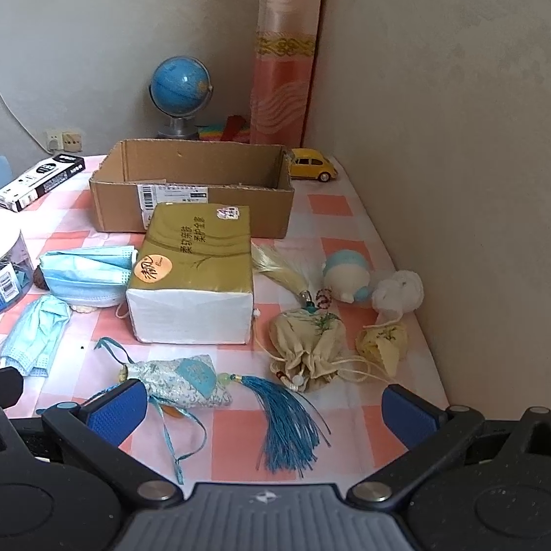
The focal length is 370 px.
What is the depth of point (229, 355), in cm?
29.4
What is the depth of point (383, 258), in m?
0.412
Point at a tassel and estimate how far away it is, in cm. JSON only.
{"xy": [286, 424], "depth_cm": 24.9}
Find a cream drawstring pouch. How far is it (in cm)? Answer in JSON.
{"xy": [310, 349], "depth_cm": 27.5}
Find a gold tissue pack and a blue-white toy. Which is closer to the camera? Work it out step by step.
Gold tissue pack: pixel (195, 277), depth: about 26.8 cm
Blue-white toy: pixel (347, 273), depth: about 32.8 cm
Compare the depths: 26.8 < 32.8
Closer: gold tissue pack
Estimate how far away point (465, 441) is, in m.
0.069
